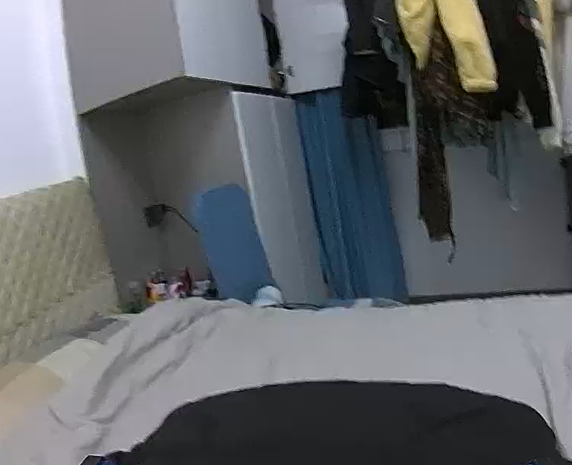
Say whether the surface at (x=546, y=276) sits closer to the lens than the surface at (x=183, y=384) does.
nope
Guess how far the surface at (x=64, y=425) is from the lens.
roughly 0.78 m
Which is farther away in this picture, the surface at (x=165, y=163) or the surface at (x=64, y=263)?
the surface at (x=165, y=163)
